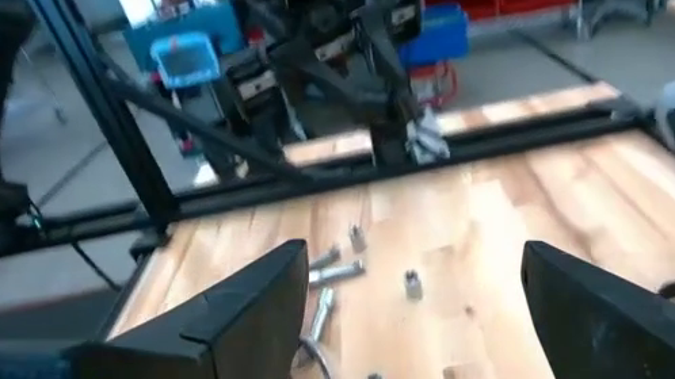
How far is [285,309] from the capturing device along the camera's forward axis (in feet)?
0.28

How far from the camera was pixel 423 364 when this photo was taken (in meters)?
0.39

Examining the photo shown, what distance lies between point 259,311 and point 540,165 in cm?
59.6

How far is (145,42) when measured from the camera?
2316mm

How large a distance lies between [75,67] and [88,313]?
156.5 cm

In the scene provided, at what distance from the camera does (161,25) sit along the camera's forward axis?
2262mm

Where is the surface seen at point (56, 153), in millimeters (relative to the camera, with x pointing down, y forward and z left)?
(-268, 3404, 2073)

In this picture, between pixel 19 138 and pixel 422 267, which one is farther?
pixel 19 138

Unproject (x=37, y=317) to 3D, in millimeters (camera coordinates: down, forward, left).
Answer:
(522, 1893, 1218)

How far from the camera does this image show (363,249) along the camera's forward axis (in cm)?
53.5

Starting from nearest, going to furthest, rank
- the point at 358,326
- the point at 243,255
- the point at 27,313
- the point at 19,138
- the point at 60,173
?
the point at 358,326
the point at 243,255
the point at 27,313
the point at 60,173
the point at 19,138

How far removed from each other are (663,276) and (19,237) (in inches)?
34.01

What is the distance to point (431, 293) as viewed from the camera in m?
0.45

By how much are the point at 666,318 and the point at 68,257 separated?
8.384 ft

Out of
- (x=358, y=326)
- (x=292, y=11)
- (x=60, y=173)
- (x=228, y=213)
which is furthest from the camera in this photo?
(x=60, y=173)

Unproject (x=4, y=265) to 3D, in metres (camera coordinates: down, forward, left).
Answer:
(0.378, 2.307, 1.640)

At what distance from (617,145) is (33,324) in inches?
84.07

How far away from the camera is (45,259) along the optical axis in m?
2.27

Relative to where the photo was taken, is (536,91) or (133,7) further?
(133,7)

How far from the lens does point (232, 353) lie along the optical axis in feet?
0.21

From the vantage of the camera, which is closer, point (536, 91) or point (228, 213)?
point (228, 213)

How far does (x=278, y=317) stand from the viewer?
0.273 ft

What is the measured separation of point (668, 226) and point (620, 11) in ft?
11.93
